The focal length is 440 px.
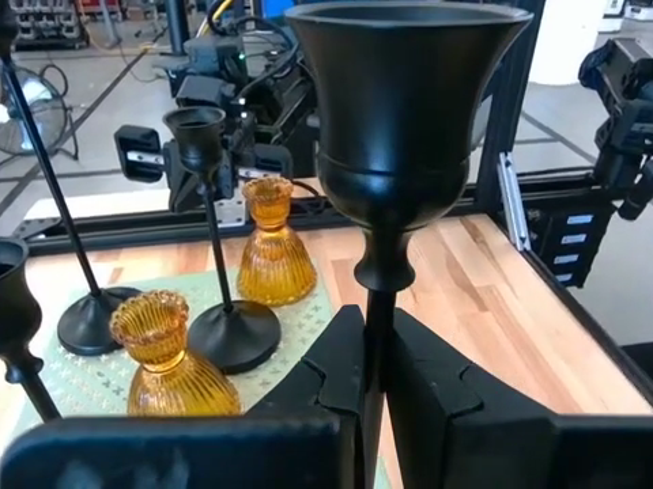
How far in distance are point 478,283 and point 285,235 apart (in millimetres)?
332

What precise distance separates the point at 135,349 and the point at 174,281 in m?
0.176

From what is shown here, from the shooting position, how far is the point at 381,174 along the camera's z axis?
76 mm

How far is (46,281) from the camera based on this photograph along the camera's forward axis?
0.600 m

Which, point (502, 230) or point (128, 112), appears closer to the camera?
point (502, 230)

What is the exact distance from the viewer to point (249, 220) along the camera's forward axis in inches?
27.26

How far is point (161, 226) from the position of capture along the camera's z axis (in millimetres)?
689

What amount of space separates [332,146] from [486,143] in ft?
2.140

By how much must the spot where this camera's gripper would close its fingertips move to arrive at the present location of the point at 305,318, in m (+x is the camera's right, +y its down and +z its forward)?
(-0.028, 0.038, 0.236)

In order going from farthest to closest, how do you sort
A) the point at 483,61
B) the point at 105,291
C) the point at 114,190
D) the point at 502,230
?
the point at 114,190 → the point at 502,230 → the point at 105,291 → the point at 483,61

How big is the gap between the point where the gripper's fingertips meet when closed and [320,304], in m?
0.251

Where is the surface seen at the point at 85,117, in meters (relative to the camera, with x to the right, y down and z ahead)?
(-1.803, -0.950, 3.304)

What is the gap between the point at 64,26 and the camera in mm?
4194

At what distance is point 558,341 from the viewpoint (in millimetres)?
496

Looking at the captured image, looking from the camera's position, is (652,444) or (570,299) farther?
(570,299)

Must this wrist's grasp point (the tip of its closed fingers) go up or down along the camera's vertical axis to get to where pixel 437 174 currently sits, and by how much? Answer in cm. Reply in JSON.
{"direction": "up", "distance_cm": 3.2}

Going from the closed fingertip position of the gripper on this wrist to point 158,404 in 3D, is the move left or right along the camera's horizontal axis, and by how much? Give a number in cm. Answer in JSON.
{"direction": "left", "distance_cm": 10.3}

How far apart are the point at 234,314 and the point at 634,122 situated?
1.890ft

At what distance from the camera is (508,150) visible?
664 mm

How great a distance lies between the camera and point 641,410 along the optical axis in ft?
1.383

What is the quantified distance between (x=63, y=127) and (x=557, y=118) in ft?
11.388

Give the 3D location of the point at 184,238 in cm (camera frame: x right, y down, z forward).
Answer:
(-21.5, -0.9, 67.2)

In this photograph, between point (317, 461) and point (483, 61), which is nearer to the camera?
point (317, 461)

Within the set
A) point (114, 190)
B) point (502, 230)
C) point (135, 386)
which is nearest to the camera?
point (135, 386)

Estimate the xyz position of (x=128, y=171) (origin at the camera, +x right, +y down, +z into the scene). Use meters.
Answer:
(-0.223, -0.082, 0.500)

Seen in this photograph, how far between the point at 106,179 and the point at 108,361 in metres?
2.546

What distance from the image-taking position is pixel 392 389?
8.9 cm
